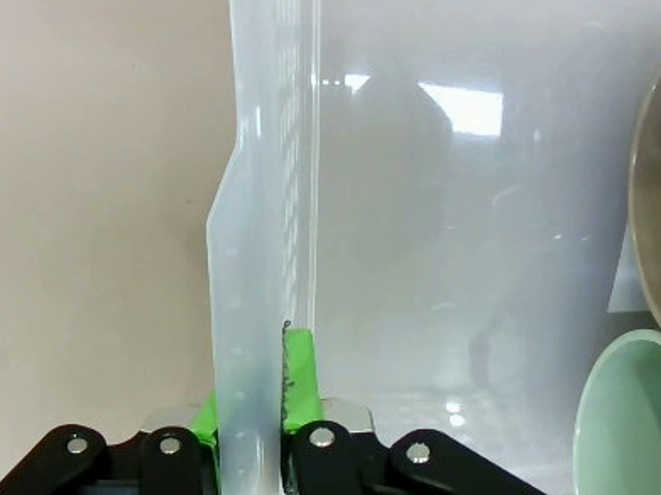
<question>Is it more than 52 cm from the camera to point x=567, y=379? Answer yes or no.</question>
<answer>No.</answer>
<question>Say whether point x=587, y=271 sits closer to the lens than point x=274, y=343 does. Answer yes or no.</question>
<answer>No.</answer>
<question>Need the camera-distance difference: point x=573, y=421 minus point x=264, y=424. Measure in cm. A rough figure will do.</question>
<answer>About 13 cm.</answer>
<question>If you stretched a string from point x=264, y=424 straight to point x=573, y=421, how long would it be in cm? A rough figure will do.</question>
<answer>About 18 cm.</answer>
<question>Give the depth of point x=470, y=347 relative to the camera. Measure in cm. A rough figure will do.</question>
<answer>About 23 cm.</answer>
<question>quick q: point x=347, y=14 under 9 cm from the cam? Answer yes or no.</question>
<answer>No.</answer>
